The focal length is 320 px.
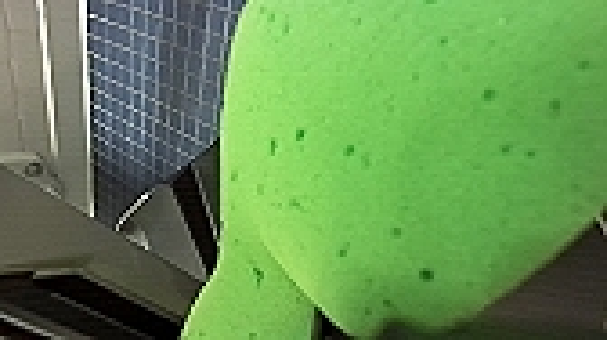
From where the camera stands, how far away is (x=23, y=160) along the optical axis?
0.92 metres

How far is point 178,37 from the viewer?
0.76 meters

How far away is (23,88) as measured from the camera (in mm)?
890

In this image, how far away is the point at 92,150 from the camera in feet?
3.58

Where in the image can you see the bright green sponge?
[406,153]

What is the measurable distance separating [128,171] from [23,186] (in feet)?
2.91

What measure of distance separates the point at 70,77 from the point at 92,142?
8.82 inches

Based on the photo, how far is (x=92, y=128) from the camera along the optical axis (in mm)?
1057

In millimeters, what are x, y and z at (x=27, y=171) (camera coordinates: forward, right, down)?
(928, -794, -3)

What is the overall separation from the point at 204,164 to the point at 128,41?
592 mm

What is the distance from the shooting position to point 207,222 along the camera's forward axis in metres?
0.48

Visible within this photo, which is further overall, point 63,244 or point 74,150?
point 74,150

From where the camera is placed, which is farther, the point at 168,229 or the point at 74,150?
the point at 74,150

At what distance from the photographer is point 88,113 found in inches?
40.76

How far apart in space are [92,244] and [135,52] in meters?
0.78

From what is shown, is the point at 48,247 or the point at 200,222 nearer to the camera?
the point at 48,247

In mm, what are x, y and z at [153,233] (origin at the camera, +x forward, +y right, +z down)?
(513, -230, 98)

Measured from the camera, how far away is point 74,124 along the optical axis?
1.01 metres
